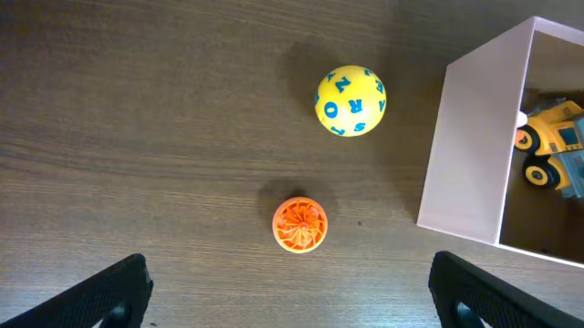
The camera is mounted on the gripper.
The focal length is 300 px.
[INFO] the yellow ball at <349, 100> - width: 61 mm.
[INFO] depth to the yellow ball at <349, 100>: 252 mm.
